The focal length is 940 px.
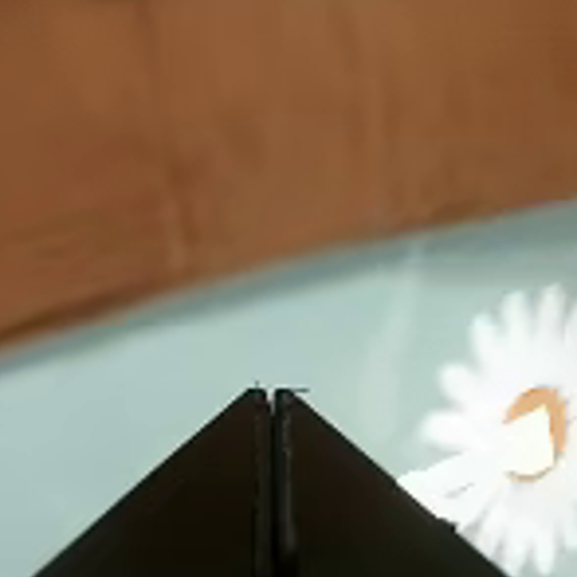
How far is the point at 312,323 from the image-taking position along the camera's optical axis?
1.071ft

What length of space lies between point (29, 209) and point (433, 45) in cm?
16.1

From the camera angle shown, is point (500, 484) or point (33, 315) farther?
point (500, 484)

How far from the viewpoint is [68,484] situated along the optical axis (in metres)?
0.284

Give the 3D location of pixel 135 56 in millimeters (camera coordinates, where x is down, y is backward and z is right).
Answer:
(-69, -281, -46)

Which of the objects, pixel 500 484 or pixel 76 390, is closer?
pixel 76 390

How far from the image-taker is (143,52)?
0.282m

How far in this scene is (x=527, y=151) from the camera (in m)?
0.374

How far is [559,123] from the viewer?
0.381 meters

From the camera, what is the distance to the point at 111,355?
288mm

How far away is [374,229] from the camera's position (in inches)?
13.27

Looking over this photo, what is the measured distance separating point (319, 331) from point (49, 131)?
116 mm

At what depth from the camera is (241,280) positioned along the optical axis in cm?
31.0

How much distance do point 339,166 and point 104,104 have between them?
88 millimetres

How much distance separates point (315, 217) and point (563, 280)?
12.7cm

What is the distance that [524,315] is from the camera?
382mm

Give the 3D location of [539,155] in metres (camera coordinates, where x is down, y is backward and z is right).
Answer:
(-0.053, -0.377, 0.100)

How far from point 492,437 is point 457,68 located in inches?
5.74

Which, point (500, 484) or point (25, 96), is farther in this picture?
point (500, 484)

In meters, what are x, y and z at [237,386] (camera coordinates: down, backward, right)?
(0.033, -0.313, -0.017)

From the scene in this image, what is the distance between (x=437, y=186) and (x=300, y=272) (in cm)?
6.7
